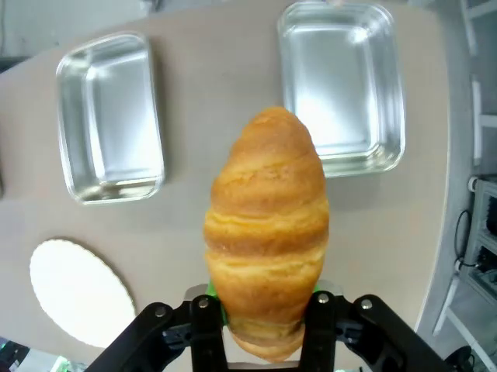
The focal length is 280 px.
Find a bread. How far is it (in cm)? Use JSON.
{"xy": [268, 215], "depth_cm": 10.6}
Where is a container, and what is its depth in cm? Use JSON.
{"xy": [342, 87], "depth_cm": 30.6}
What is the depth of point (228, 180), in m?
0.112
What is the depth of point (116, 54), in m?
0.288
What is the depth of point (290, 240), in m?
0.106
